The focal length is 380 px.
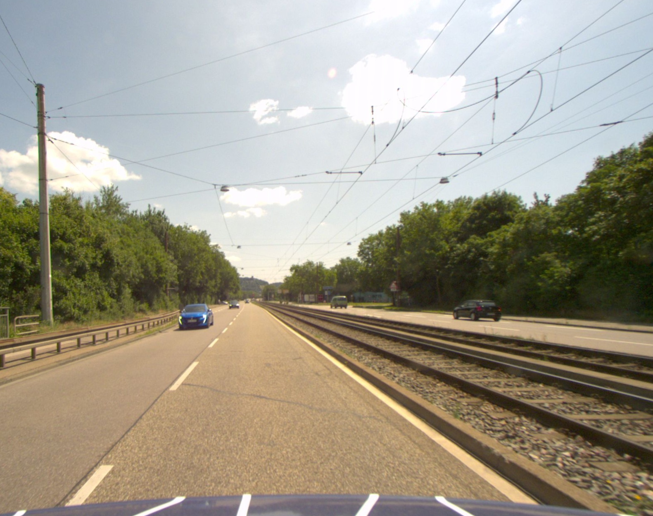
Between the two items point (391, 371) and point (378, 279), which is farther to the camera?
point (378, 279)

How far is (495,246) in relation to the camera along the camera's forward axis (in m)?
41.0

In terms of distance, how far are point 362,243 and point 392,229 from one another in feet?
44.5

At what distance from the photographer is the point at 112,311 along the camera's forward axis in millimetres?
23392

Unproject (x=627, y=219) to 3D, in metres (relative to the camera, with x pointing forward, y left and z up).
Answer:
(27.91, -17.64, 2.02)

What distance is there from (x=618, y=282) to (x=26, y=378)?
30.1m

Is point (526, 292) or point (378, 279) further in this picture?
point (378, 279)

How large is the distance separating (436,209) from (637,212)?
27502mm

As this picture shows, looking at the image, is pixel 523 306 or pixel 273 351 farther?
pixel 523 306

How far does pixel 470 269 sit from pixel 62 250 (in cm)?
4040

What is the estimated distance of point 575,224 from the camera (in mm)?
33269

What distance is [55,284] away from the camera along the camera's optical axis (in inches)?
680

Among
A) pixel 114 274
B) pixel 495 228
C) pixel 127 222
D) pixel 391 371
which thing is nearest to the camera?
pixel 391 371

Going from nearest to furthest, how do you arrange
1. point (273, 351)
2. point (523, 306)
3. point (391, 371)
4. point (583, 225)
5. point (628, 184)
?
1. point (391, 371)
2. point (273, 351)
3. point (628, 184)
4. point (583, 225)
5. point (523, 306)

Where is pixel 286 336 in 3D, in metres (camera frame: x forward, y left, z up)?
(17.68, 2.02, -3.73)

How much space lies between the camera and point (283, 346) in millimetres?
13522

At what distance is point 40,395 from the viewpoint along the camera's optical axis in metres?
5.82

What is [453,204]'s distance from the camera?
6716 cm

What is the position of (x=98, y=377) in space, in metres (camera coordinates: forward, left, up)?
(7.35, 5.12, -2.65)

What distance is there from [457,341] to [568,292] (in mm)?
18686

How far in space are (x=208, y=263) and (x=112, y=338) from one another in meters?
63.1

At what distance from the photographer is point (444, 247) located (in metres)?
51.3

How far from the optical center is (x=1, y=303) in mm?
14146
